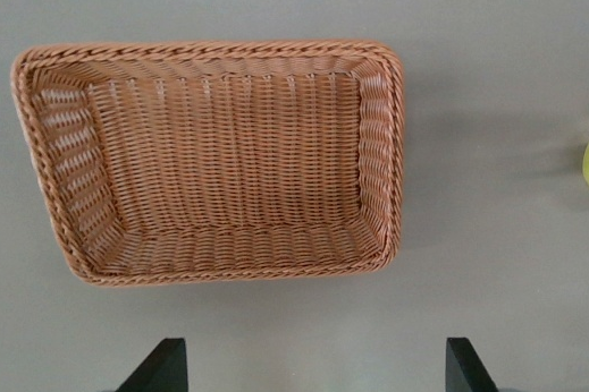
Operator: Robot, how far are your fingertips from the brown basket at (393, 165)?
A. 11.3 inches
B. 3.3 inches
C. 6.1 inches
D. 1.8 inches
Robot: A.
